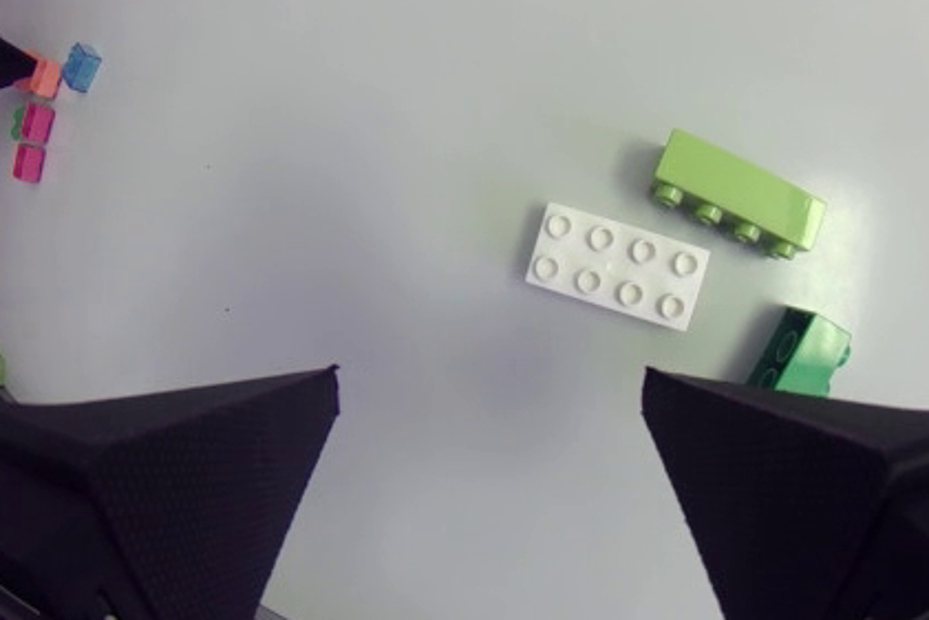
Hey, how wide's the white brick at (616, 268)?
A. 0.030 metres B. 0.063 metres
A
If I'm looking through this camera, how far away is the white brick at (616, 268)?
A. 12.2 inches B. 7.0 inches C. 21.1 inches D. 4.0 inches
B
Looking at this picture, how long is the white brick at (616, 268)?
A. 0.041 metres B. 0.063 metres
B
